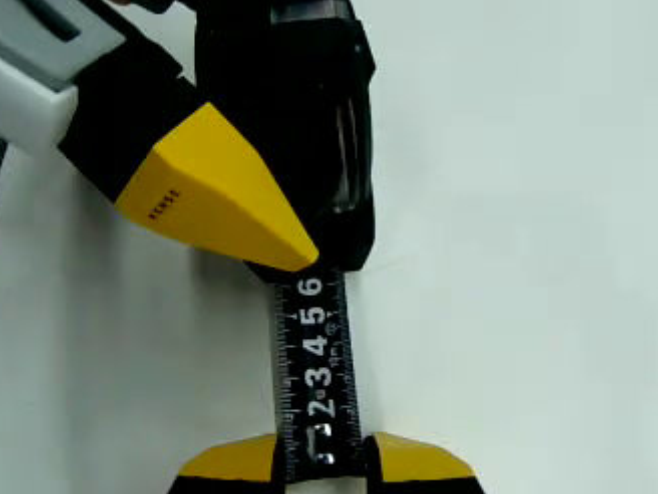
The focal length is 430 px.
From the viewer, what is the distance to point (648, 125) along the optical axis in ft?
0.559

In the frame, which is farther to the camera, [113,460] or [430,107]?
[430,107]

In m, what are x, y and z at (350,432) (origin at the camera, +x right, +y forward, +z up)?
(0.006, 0.115, -0.054)

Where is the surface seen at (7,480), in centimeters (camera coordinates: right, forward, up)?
(-13.5, 11.9, -9.9)

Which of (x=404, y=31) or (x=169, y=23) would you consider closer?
(x=404, y=31)

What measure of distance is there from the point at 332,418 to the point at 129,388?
0.250ft

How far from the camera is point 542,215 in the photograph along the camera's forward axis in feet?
0.503

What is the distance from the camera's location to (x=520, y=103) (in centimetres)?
17.8

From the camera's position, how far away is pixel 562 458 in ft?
0.379

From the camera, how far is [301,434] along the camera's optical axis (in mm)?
114

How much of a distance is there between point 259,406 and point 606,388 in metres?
0.123

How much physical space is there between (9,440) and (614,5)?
1.431ft

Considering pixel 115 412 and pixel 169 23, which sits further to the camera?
pixel 169 23

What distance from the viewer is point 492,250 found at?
0.149 m

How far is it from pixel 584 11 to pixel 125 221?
29.9 cm

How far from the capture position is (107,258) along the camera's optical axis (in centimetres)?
15.9

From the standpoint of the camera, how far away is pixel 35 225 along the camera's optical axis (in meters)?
0.170

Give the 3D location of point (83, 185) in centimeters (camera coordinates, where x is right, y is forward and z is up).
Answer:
(-11.7, 17.6, 2.9)

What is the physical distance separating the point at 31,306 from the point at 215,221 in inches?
4.96

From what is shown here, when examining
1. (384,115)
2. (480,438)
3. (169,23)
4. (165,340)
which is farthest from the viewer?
(169,23)

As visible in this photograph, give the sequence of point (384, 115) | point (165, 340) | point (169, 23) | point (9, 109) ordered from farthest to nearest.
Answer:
point (169, 23), point (384, 115), point (165, 340), point (9, 109)

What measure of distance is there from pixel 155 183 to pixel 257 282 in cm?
7.4

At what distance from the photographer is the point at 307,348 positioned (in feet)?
0.423
